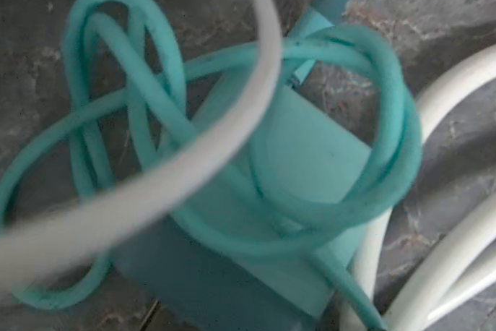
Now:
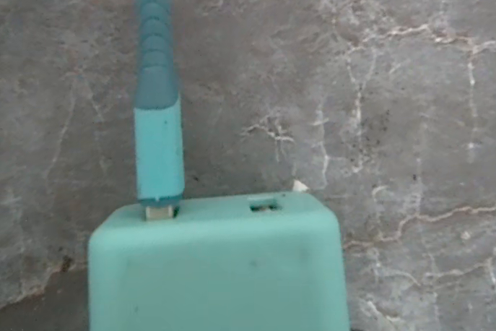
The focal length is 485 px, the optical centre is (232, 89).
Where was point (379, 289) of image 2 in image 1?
out of view
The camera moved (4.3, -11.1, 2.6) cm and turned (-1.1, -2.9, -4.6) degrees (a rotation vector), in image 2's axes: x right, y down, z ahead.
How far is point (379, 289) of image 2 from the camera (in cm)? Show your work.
Match in image 1: out of view, so can't triangulate
Estimated depth ≈ 10.0 cm
